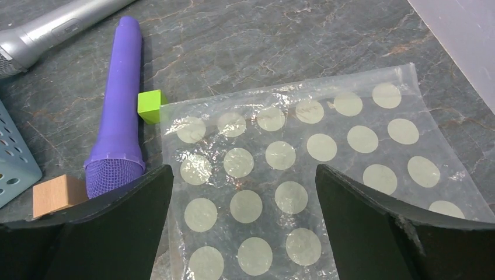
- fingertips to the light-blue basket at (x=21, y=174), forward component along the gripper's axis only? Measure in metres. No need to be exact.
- 0.04 metres.
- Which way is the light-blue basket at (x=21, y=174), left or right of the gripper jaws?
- Left.
